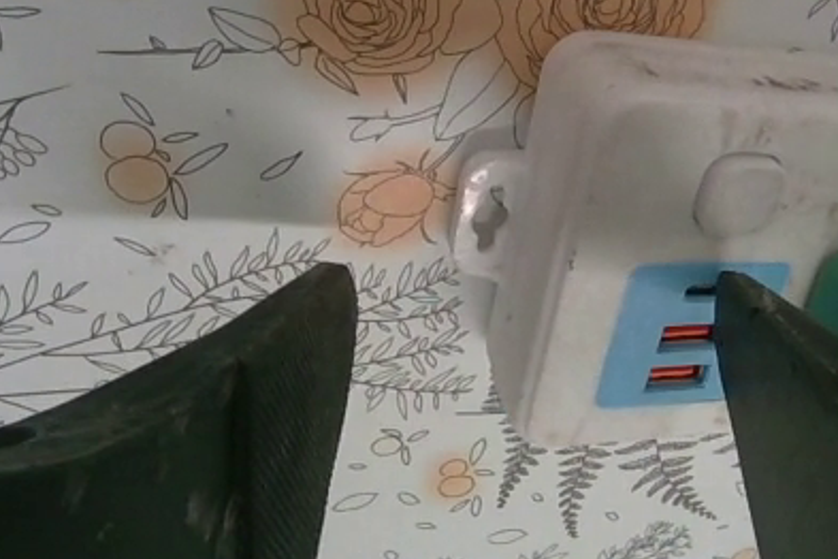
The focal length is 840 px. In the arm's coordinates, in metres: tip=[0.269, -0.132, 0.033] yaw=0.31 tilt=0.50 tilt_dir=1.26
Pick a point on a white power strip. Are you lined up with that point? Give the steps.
White power strip: at (683, 161)
Going straight down, the gripper lands at: (527, 275)
Error right in the picture ≈ 0.024 m
Error up in the picture ≈ 0.024 m
Picture right, in the arm's axes = (cos(yaw), sin(yaw)) = (cos(0.31), sin(0.31)) = (0.952, 0.305)
Picture up, in the arm's axes = (-sin(yaw), cos(yaw)) = (-0.305, 0.952)
Move = error right · picture right + error up · picture up = 0.024 · (0.952, 0.305) + 0.024 · (-0.305, 0.952) = (0.016, 0.030) m
Target = tip + move = (0.269, -0.132) + (0.016, 0.030) = (0.285, -0.102) m
Length of the move = √(0.016² + 0.030²) = 0.034 m
Lined up (within 0.02 m)? 0.034 ≥ 0.02, so no
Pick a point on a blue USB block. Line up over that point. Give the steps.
Blue USB block: at (668, 295)
Going straight down, the gripper lands at: (527, 275)
Error right in the picture ≈ 0.024 m
Error up in the picture ≈ -0.004 m
Picture right, in the arm's axes = (cos(yaw), sin(yaw)) = (cos(0.31), sin(0.31)) = (0.952, 0.305)
Picture up, in the arm's axes = (-sin(yaw), cos(yaw)) = (-0.305, 0.952)
Move = error right · picture right + error up · picture up = 0.024 · (0.952, 0.305) + (-0.004) · (-0.305, 0.952) = (0.024, 0.004) m
Target = tip + move = (0.269, -0.132) + (0.024, 0.004) = (0.293, -0.128) m
Length of the move = √(0.024² + 0.004²) = 0.024 m
Lined up already (within 0.02 m)? 0.024 ≥ 0.02, so no
